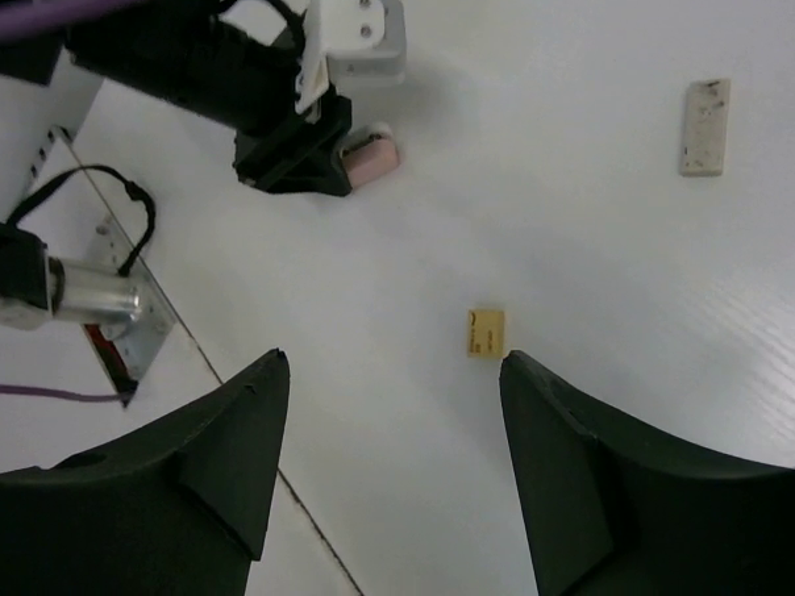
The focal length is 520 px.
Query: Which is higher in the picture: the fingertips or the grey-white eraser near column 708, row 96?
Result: The grey-white eraser near column 708, row 96.
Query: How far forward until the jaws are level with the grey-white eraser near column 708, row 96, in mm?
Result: 192 mm.
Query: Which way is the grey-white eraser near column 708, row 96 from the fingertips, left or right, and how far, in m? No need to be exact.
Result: Right by 0.18 m.
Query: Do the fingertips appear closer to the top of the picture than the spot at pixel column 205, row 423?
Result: Yes.
